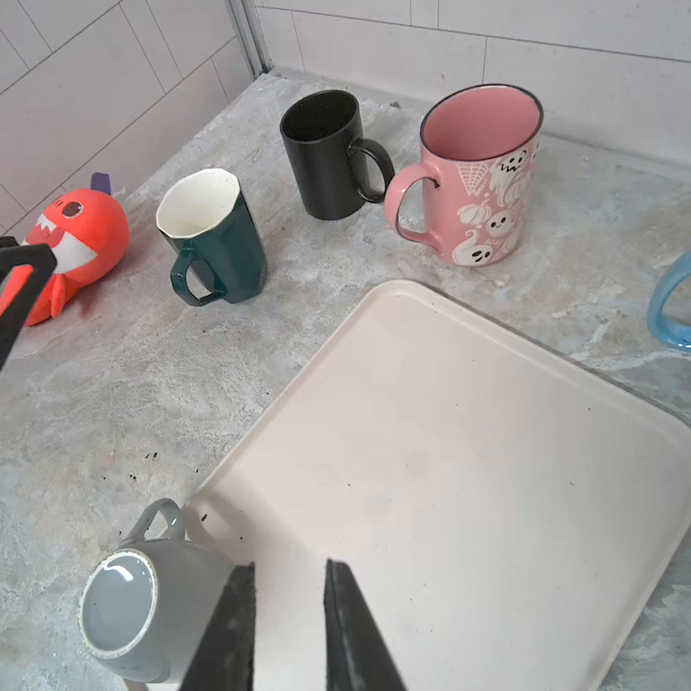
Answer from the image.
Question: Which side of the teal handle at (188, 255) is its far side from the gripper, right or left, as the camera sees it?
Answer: left

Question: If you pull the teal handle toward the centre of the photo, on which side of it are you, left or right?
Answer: right

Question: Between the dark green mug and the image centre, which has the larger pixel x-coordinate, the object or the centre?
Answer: the centre

